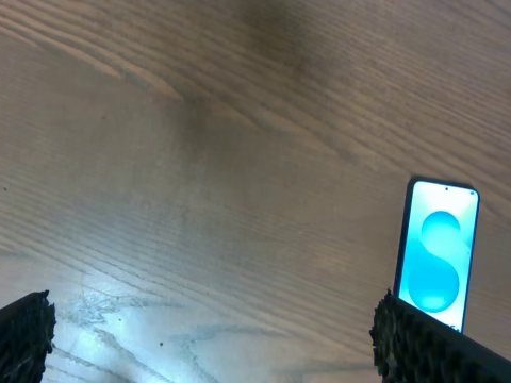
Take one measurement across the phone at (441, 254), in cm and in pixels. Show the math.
True size ≈ 7.5 cm
Edges: (399, 249), (471, 259)
Size in the image = √((471 - 399)² + (259 - 249)²) = 73 px
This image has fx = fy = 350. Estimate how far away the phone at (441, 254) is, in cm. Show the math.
Depth = focal length × true size / size in the image = 350 × 7.5 / 73 = 36.0 cm
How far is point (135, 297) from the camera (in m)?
0.32
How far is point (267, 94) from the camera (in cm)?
33.6
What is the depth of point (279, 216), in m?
0.33
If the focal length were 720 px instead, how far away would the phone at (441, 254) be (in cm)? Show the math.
Depth = focal length × true size / size in the image = 720 × 7.5 / 73 = 74.0 cm
